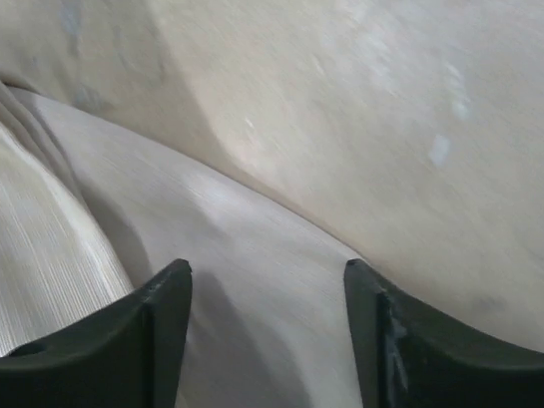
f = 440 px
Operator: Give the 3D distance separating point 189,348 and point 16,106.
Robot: about 4.3in
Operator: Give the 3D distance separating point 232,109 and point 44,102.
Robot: about 2.8in
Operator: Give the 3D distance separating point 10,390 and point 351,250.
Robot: about 4.9in
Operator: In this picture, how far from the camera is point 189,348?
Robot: about 6.3in
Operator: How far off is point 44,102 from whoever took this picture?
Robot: about 6.6in
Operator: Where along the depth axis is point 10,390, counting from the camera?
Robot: about 1.8in
